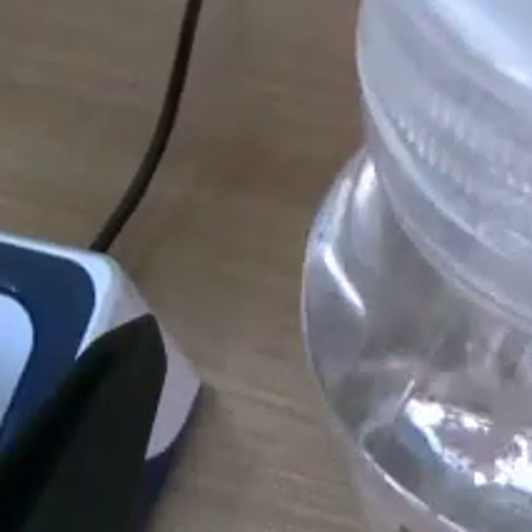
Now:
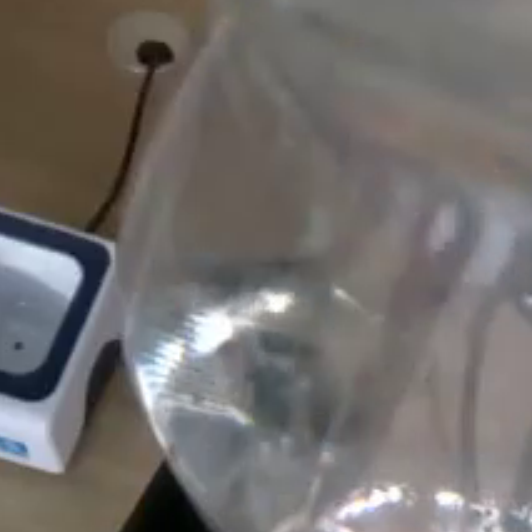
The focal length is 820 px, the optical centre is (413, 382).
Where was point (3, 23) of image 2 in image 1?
out of view
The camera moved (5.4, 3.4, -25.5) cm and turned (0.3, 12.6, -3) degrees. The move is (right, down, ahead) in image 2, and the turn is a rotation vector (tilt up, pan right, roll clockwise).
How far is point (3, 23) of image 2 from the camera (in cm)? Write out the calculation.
Same point in image 1: out of view, so can't triangulate
Depth ≈ 58.2 cm
